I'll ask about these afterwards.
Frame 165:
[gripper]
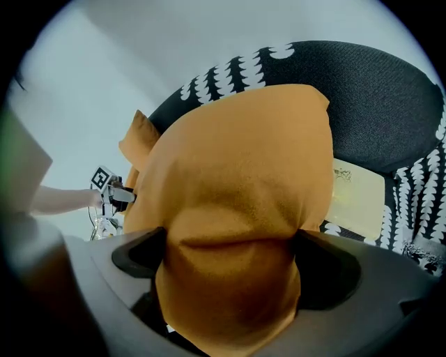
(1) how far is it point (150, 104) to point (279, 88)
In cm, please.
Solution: Just about 54.2 cm.
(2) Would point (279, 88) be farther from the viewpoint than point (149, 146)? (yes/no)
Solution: no
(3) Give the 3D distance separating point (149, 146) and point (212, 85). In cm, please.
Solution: It's about 37.4 cm.
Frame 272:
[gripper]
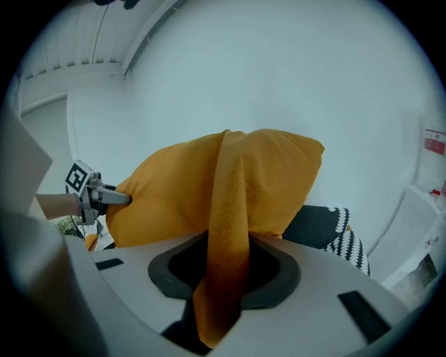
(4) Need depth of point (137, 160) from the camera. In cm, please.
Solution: The camera is 128.7 cm from point (137, 160).
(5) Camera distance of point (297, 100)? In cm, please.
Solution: I'd say 37.4 cm.
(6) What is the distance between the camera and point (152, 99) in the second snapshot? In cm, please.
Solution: About 90.1 cm from the camera.
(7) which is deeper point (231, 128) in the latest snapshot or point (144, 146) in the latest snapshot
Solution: Point (144, 146) in the latest snapshot is farther.
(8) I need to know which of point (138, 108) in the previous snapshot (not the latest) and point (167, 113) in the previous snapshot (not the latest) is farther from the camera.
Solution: Point (138, 108) in the previous snapshot (not the latest) sits farther back.
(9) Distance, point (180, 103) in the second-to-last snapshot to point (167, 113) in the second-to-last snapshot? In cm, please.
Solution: My estimate is 9.8 cm.
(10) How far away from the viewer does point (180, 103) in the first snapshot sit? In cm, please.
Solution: Looks like 28.0 cm.
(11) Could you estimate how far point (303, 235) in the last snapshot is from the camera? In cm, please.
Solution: Point (303, 235) in the last snapshot sits about 49.4 cm away.
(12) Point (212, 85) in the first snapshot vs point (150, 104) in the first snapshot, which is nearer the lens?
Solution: Point (212, 85) in the first snapshot is closer to the camera.
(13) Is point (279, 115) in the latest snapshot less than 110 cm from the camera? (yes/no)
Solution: yes
